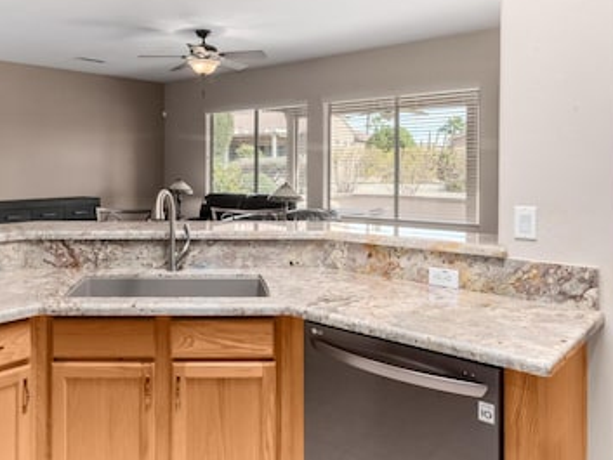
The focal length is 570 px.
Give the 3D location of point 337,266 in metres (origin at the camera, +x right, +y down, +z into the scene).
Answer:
(0.13, 0.15, 2.55)

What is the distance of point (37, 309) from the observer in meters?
1.82

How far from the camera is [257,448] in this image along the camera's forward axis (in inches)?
79.2

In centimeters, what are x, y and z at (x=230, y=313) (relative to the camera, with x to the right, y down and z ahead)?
(-26, 28, 192)

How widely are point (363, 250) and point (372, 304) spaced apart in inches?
20.1

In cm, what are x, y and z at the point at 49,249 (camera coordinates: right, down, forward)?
(-114, 9, 239)

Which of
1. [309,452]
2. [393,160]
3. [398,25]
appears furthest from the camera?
[393,160]

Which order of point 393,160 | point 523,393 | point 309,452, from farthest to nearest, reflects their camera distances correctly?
1. point 393,160
2. point 309,452
3. point 523,393

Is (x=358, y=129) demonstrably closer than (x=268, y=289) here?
No

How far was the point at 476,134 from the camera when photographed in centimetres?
599

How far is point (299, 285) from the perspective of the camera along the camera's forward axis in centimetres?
226

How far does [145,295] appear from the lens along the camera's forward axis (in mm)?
2378

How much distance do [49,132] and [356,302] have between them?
6467mm

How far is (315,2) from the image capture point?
14.7 ft

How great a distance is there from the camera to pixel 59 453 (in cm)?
193

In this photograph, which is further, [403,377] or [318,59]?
[318,59]

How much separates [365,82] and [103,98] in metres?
3.78

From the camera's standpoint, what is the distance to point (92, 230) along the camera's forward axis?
2.45 meters

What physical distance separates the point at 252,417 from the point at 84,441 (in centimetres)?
59

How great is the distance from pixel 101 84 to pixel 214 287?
20.6 ft

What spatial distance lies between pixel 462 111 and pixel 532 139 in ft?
13.8

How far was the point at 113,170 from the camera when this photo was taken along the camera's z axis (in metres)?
8.03
